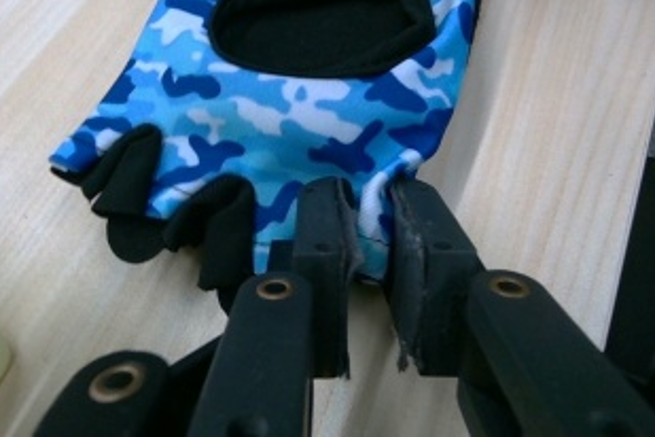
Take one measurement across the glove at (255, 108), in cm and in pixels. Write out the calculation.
Actual size ≈ 7.4 cm
Opposite edges: (98, 108), (452, 108)
Size in the image = 452 − 98 = 354 px
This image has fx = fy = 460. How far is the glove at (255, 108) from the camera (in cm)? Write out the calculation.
Distance = focal length × actual size / size in the image = 460 × 7.4 / 354 = 9.6 cm
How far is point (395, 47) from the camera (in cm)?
9.4
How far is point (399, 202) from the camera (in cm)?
8.7
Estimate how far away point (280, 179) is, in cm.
9.5
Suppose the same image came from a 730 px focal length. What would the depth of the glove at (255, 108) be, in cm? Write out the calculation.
Distance = focal length × actual size / size in the image = 730 × 7.4 / 354 = 15.3 cm
